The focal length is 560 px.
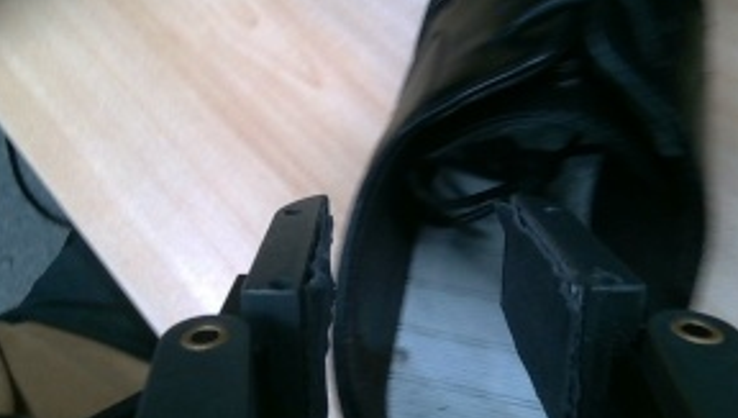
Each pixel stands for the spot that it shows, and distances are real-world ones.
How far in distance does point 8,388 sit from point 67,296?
98 mm

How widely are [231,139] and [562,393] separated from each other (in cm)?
20.9

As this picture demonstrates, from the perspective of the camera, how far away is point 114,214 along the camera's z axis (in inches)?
10.24

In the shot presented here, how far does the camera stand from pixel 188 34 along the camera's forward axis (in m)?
0.28

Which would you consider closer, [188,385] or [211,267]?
[188,385]

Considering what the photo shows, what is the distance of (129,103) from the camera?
10.79 inches

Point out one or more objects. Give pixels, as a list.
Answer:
- shoe (585, 47)

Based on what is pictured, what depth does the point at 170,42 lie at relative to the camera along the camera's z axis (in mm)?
278

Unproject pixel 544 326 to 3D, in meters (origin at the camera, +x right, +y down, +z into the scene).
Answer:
(0.026, 0.018, 0.083)

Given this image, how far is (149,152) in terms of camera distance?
0.26 meters

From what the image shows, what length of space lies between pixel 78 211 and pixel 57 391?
0.08 m

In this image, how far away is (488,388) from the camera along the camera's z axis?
20.4 centimetres

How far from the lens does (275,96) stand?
0.844 ft

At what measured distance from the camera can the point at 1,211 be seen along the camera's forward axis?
3.476 ft

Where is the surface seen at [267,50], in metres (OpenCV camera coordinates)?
(-0.048, -0.076, 0.265)

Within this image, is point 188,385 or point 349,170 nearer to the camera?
point 188,385

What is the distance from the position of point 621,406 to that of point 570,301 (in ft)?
0.05

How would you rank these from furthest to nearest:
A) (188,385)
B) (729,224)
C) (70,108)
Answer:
(70,108) → (729,224) → (188,385)
